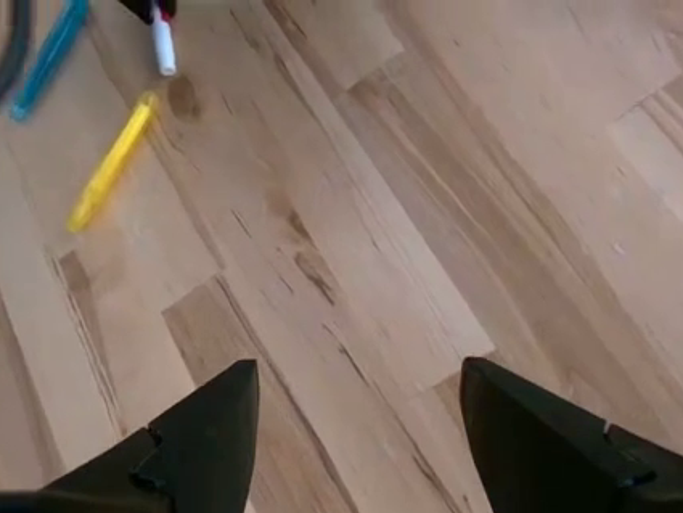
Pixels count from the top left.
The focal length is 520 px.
Q: A stop to keep the yellow marker @ x=111, y=166 from being shoved away by the gripper should go on which side of the yellow marker @ x=111, y=166, left or right, in the camera's view?
A: Left.
Q: To keep the yellow marker @ x=111, y=166 in the shot while discarding one half, left or right, which half goes?
A: Right.
Q: Which is safer from a crop that removes the top part of the photo, the yellow marker @ x=111, y=166 or the blue marker @ x=58, y=42?
A: The yellow marker.
Q: In image coordinates where y increases downward, which object has the smaller y value: the yellow marker @ x=111, y=166 or the blue marker @ x=58, y=42?
A: The blue marker.
